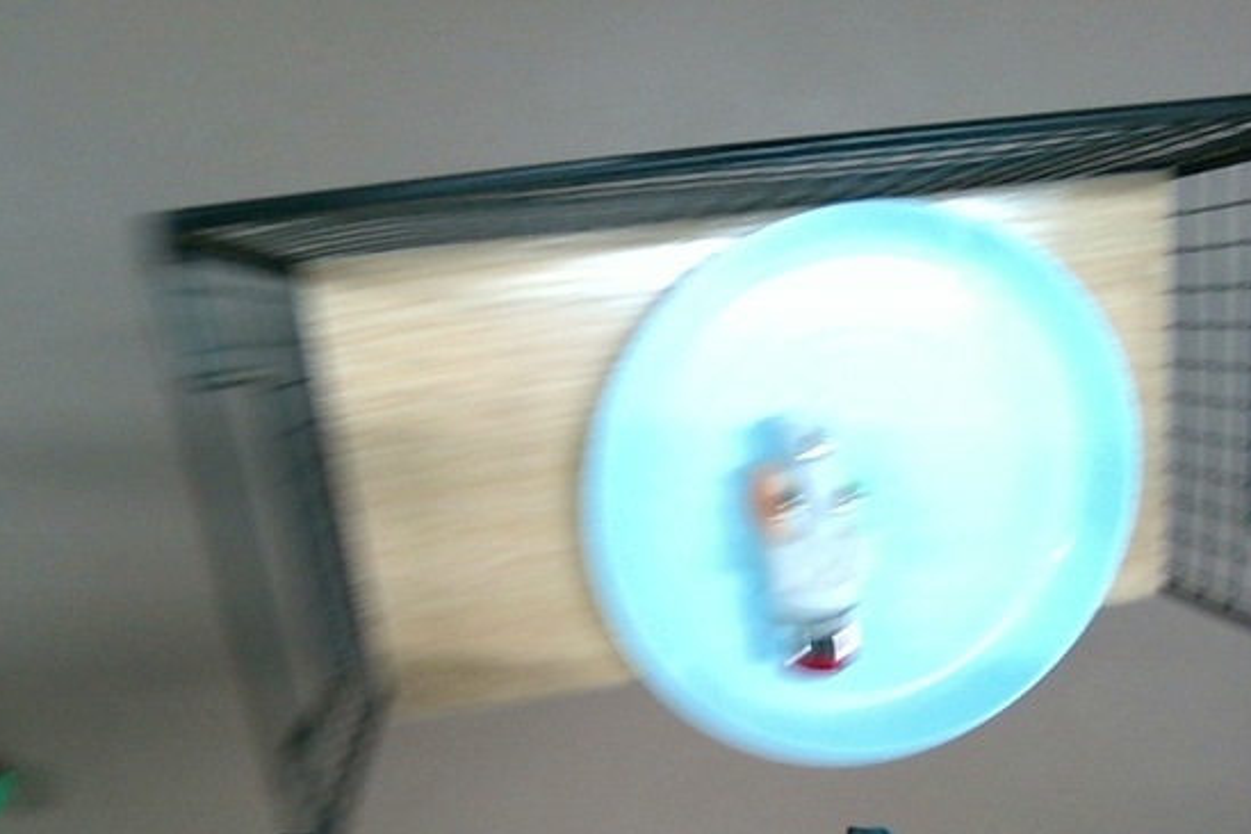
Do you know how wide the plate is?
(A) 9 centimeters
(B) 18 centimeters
B
